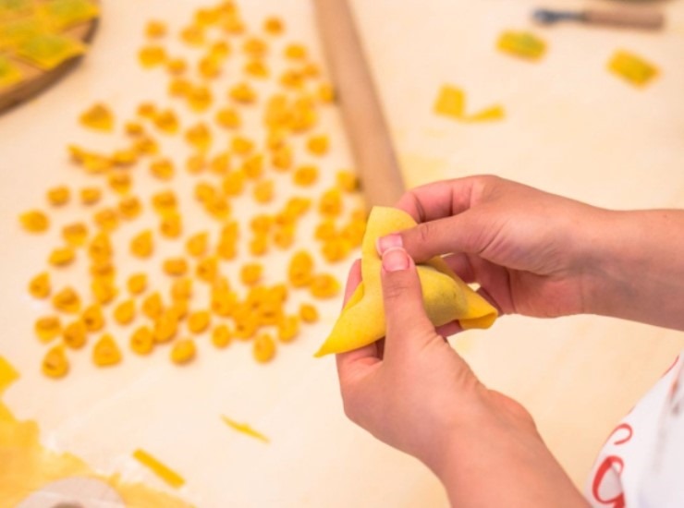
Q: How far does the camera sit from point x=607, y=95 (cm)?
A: 101.0
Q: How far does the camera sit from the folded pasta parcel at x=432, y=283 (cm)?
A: 61.5
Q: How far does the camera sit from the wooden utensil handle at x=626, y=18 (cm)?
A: 108.9
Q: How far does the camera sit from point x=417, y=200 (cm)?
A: 68.1
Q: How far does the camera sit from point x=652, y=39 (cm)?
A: 109.1
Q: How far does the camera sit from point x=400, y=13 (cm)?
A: 110.3
